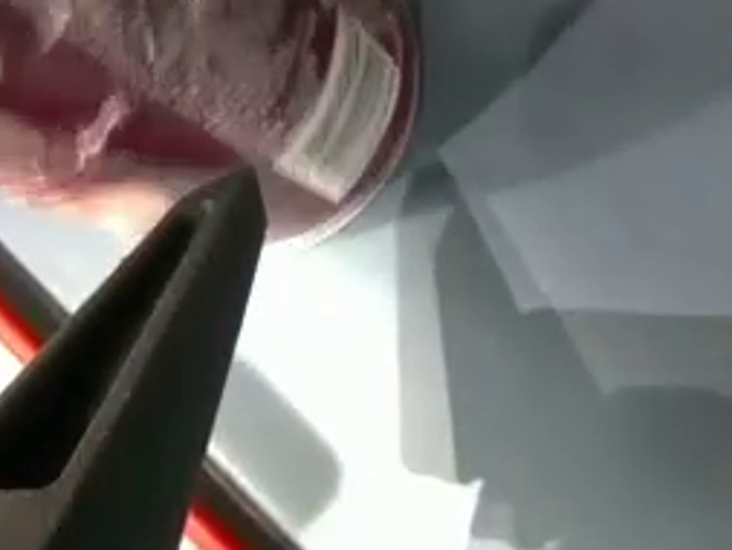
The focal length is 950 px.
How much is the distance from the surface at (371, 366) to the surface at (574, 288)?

4.2 cm.

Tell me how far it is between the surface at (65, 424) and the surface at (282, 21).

6.3 cm.

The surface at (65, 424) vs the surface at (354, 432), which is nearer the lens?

The surface at (65, 424).

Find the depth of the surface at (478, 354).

18.2 cm.

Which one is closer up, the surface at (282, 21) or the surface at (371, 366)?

The surface at (282, 21).

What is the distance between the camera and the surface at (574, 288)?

17.8 cm.

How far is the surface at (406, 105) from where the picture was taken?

18.0 cm.

